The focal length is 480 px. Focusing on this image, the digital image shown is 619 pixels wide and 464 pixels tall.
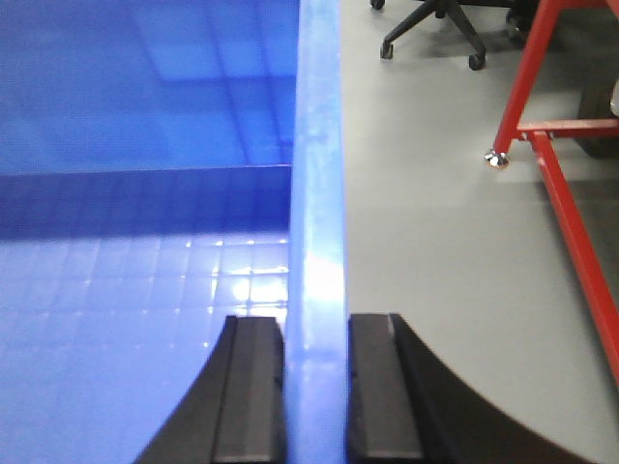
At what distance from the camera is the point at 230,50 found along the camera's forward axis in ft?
0.837

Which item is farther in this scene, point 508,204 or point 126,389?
point 508,204

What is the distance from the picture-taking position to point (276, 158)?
317mm

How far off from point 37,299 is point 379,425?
0.282 meters

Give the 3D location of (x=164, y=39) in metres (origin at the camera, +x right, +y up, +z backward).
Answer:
(-0.074, 0.093, -0.249)

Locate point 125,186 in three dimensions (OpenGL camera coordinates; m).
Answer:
(-0.122, 0.021, -0.319)

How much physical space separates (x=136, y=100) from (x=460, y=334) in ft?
3.856

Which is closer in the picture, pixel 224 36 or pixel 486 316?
pixel 224 36

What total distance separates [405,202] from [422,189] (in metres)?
0.078

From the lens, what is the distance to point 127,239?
12.34 inches

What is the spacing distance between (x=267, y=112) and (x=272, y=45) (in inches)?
1.72

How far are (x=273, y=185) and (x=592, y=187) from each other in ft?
5.182

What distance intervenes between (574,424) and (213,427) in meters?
1.309

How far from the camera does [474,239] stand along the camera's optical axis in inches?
57.52

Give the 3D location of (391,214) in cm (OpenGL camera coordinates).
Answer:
(27.0, 1.2, -155.7)

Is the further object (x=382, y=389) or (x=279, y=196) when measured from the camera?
(x=279, y=196)

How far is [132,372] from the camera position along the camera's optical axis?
26.6 cm

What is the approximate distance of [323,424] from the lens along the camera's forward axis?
9.5cm

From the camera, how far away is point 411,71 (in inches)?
80.46

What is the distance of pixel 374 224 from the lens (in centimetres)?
152.9

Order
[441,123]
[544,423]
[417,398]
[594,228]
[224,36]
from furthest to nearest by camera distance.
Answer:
1. [441,123]
2. [594,228]
3. [544,423]
4. [224,36]
5. [417,398]

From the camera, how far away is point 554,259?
1.388 metres

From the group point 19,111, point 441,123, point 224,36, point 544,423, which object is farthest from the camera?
point 441,123
